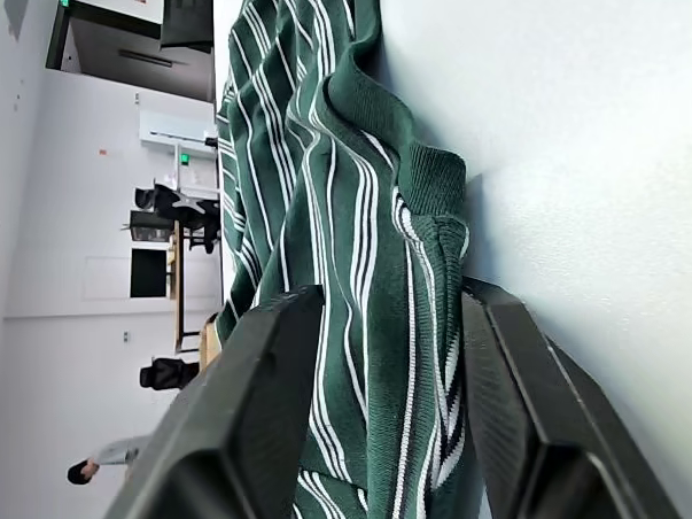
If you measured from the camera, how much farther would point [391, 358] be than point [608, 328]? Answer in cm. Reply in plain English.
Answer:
Depth difference is 3.1 centimetres.
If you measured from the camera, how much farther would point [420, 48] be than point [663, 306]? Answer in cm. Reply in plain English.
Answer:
Depth difference is 7.0 centimetres.
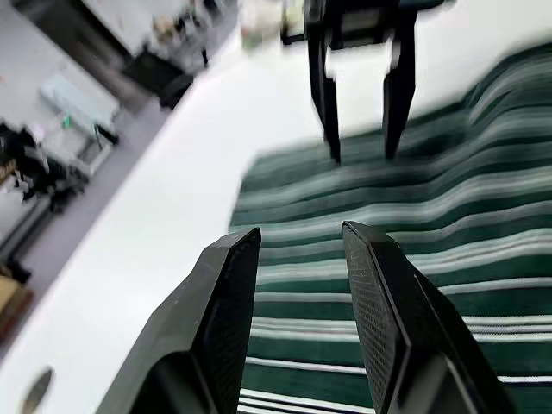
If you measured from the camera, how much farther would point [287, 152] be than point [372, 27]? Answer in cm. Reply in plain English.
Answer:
Depth difference is 14.2 centimetres.
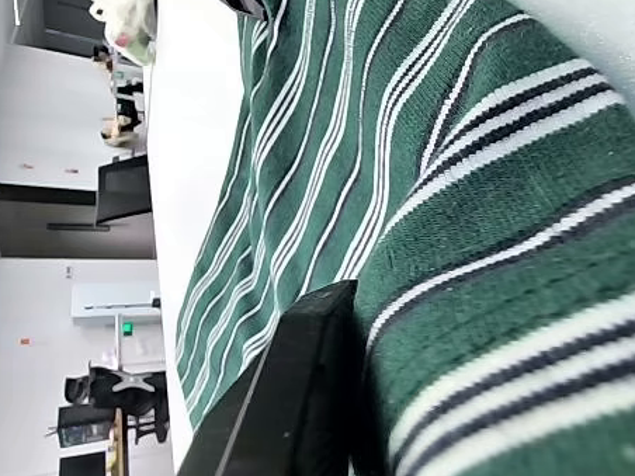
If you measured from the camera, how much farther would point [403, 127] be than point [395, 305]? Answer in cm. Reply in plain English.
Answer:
Depth difference is 4.1 centimetres.
